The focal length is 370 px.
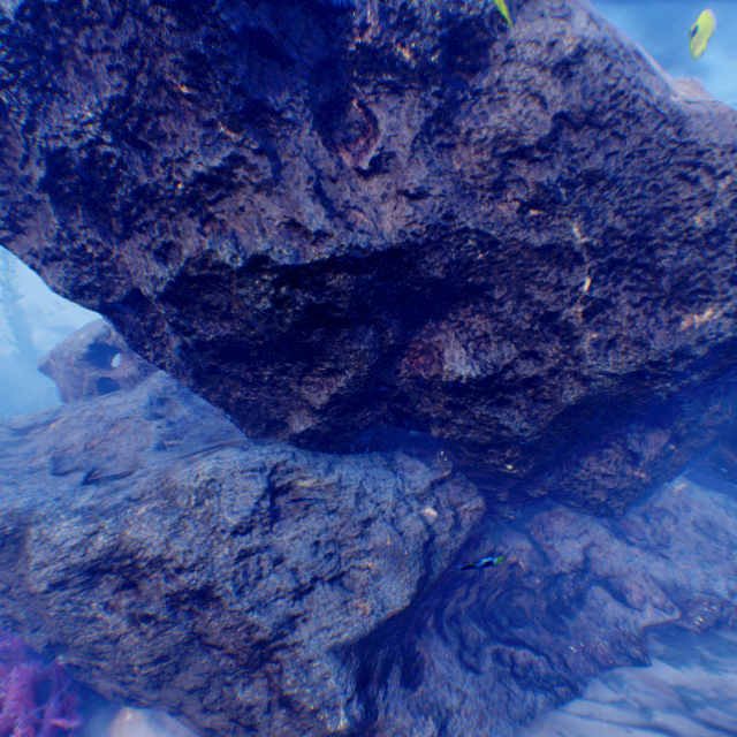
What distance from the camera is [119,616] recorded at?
4.01m

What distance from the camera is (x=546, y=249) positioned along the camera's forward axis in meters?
3.64

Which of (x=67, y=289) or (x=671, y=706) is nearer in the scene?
(x=67, y=289)

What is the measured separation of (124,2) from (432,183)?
2742 millimetres

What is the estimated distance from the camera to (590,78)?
3.24 meters

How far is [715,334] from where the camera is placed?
12.2 feet

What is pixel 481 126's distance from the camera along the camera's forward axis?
11.4 feet

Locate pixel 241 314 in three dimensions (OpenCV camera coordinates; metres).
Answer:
(-1.25, -0.53, 3.63)

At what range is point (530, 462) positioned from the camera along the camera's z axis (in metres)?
4.76

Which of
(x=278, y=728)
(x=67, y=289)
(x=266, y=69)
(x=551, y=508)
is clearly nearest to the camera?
(x=266, y=69)

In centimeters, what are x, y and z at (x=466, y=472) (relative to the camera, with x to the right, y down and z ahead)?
(145, 154, 544)

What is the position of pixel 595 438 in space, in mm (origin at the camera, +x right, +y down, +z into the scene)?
(3074, 942, 4980)

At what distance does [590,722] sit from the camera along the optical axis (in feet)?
14.7

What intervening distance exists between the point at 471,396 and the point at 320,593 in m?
2.82

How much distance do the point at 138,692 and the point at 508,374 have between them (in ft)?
20.1

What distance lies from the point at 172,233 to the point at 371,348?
7.12ft

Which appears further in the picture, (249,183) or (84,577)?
(84,577)

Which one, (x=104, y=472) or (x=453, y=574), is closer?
(x=104, y=472)

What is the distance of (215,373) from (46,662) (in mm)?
5521

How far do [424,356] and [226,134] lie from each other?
290cm

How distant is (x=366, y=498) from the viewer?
15.9ft

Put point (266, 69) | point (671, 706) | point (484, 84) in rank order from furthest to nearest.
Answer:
point (671, 706)
point (484, 84)
point (266, 69)

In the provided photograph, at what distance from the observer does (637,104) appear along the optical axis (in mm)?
3264
